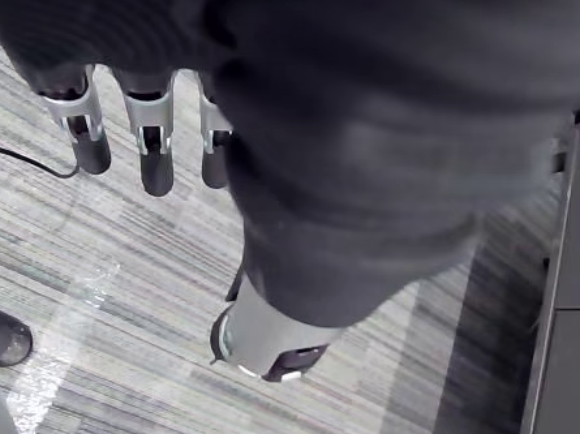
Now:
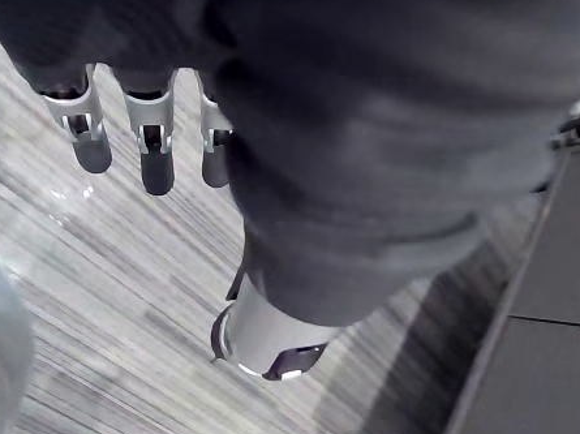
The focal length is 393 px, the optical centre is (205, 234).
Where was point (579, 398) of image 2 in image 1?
out of view
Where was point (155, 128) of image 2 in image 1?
on the gripper
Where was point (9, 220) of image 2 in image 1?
[53, 317]
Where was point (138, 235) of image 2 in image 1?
[172, 301]
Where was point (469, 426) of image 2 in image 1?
[541, 433]
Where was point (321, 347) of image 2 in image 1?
on the gripper
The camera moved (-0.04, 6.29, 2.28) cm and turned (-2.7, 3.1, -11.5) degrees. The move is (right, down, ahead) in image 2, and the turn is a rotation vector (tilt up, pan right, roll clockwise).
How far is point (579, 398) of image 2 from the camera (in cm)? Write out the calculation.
In image 1: out of view, so can't triangulate
Depth by eye ≈ 50.2 cm
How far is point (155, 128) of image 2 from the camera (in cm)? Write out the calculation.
In image 1: it moves with the camera, so can't triangulate
Depth by eye ≈ 16.0 cm
